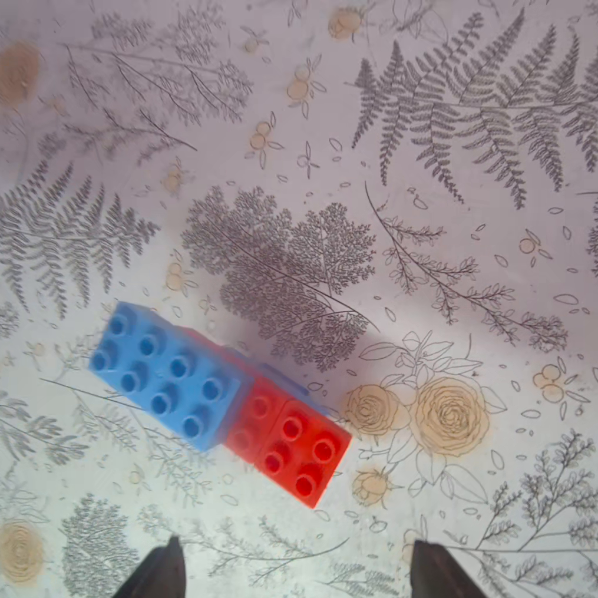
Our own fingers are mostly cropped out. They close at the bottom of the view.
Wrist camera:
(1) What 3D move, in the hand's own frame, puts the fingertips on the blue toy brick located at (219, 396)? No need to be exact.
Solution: Left by 34 millimetres, up by 4 millimetres and forward by 66 millimetres.
